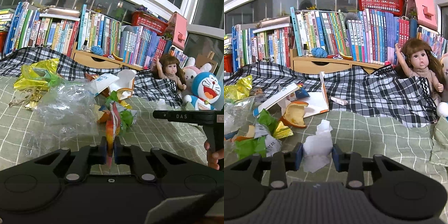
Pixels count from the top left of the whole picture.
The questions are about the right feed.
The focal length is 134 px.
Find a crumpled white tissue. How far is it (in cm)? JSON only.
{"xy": [317, 143], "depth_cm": 12.7}
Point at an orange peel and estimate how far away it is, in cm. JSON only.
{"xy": [295, 116], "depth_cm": 27.1}
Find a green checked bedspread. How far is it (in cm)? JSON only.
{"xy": [381, 136], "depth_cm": 23.0}
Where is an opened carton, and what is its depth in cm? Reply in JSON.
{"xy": [317, 104], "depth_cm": 31.1}
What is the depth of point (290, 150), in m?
0.214
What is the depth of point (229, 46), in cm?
52.0
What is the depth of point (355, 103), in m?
0.343
